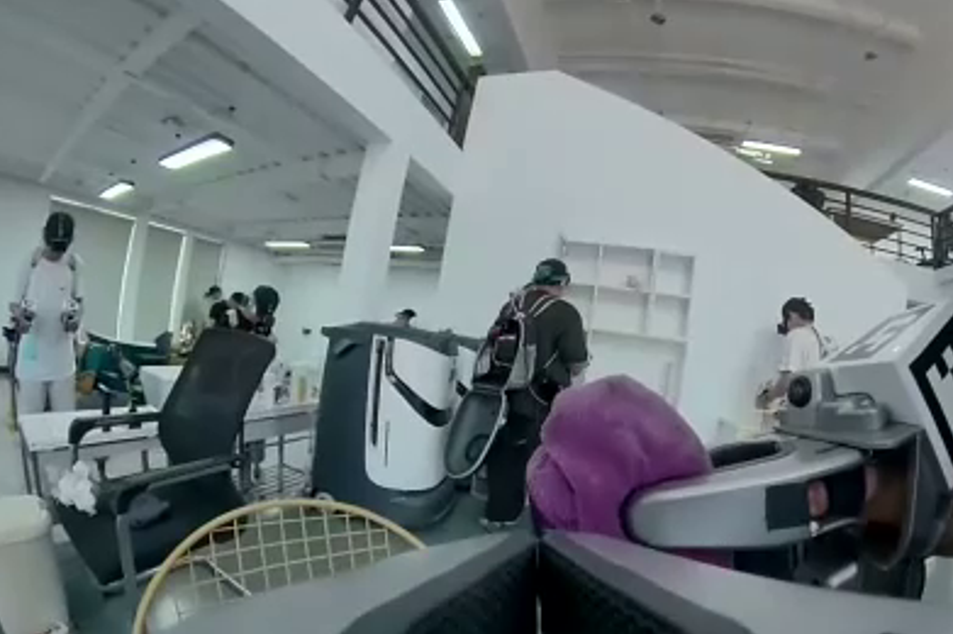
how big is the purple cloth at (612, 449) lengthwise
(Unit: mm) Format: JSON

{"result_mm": 79}

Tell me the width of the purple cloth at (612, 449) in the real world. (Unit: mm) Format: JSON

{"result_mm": 55}

